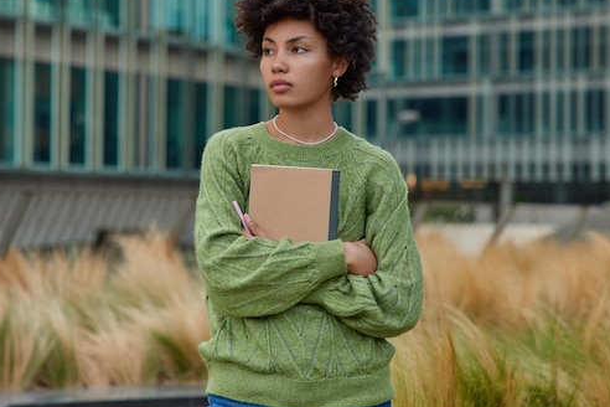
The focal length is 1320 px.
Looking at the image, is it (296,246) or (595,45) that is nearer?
(296,246)

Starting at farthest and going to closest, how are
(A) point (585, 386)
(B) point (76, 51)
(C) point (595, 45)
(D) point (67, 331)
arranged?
(C) point (595, 45) > (B) point (76, 51) > (D) point (67, 331) > (A) point (585, 386)

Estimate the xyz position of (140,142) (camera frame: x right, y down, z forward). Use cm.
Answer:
(-399, -149, 3192)

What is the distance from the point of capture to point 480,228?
64.8 feet

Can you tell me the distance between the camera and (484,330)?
6.44 metres

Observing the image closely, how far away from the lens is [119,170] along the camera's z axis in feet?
102

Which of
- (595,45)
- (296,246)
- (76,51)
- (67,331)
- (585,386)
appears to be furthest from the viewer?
(595,45)

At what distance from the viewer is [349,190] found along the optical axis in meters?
2.93

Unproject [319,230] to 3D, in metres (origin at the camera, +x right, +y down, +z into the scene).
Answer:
(0.03, 0.06, 2.85)

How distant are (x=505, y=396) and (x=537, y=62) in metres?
60.2

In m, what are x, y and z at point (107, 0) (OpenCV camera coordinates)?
(-4.63, -4.75, 30.72)

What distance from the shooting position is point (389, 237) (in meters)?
2.90

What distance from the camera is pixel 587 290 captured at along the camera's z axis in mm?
9325

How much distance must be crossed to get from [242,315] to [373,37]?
756mm

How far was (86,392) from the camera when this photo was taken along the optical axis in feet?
23.0

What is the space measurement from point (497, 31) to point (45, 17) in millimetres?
38443

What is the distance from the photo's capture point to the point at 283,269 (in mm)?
2764

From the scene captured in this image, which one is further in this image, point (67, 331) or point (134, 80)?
point (134, 80)

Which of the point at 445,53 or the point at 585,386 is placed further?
the point at 445,53

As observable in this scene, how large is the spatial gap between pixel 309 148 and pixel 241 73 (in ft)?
106

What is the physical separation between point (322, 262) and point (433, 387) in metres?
1.93

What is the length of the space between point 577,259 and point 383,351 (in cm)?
964

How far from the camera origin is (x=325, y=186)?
2825mm
